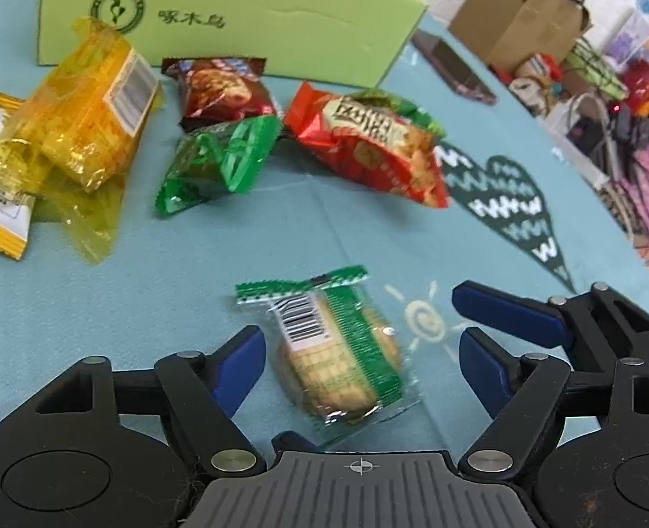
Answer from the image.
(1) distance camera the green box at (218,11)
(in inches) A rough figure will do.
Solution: About 10 inches
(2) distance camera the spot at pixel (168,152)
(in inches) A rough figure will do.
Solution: About 9 inches
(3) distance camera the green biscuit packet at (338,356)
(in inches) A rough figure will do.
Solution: About 6 inches
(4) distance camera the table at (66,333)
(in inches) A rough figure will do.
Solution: About 6 inches
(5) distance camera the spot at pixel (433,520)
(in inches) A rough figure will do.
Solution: About 2 inches
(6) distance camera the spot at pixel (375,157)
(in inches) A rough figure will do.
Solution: About 9 inches
